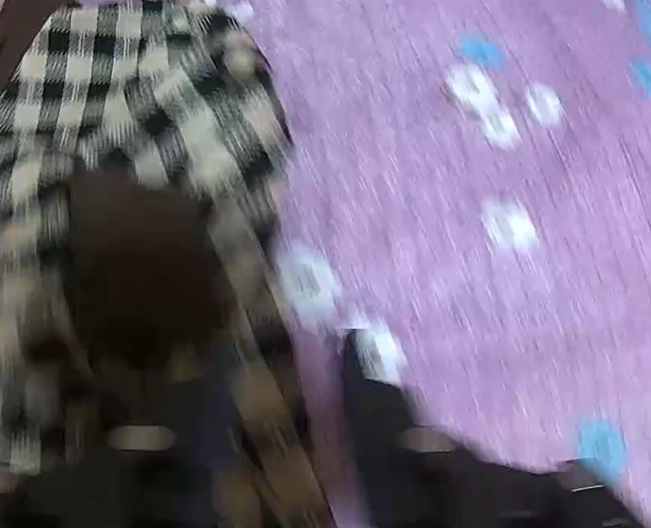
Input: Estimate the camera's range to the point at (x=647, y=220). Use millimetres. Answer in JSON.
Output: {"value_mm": 204}
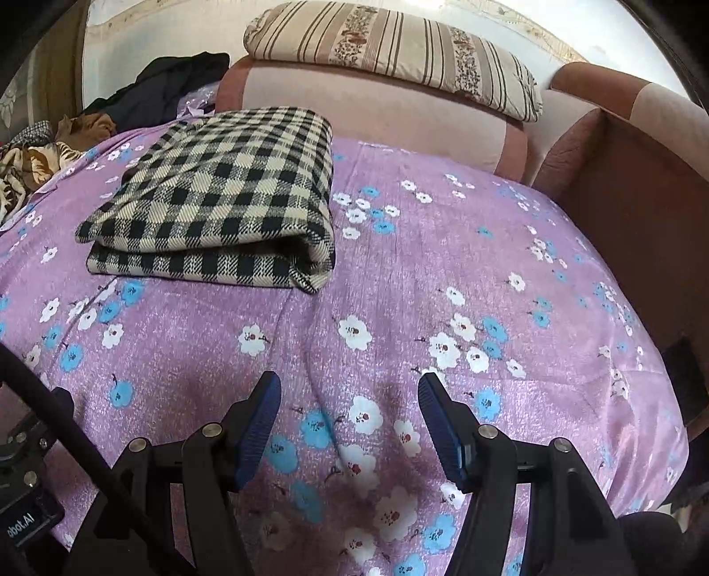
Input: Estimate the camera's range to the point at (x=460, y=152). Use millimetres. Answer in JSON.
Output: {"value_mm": 547}
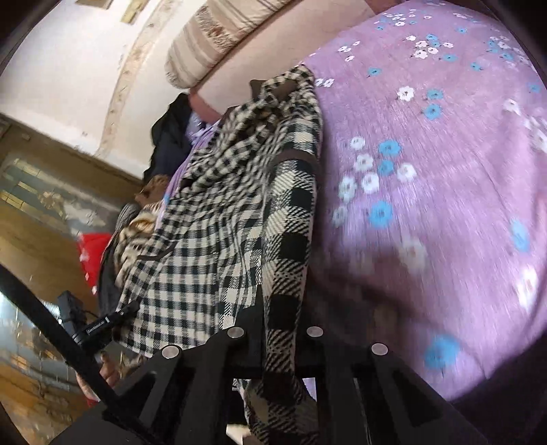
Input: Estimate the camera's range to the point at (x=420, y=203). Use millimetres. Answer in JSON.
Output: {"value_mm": 129}
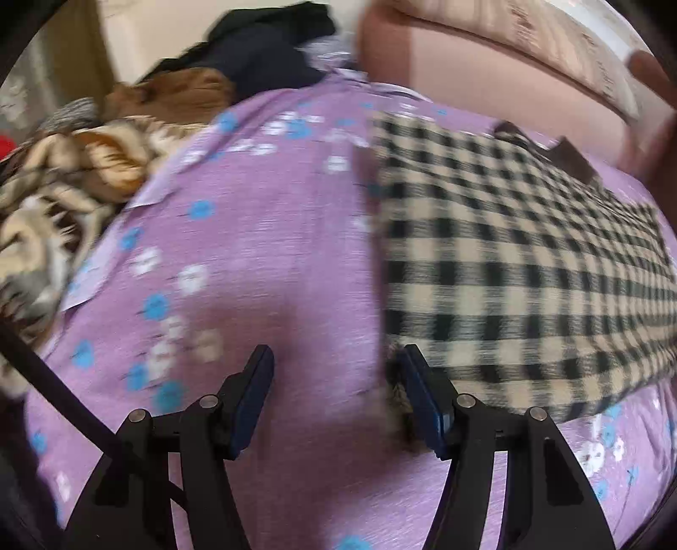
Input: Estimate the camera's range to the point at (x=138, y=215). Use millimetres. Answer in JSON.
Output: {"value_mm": 189}
